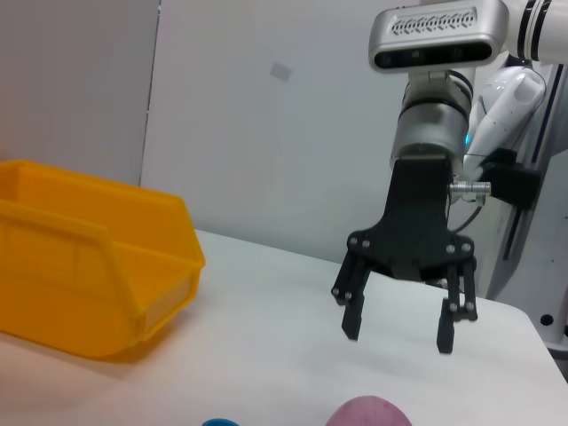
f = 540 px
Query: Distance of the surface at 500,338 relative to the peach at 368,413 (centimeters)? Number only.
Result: 35
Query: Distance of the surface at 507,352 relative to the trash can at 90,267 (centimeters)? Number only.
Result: 46
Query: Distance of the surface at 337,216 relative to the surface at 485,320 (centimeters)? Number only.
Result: 26
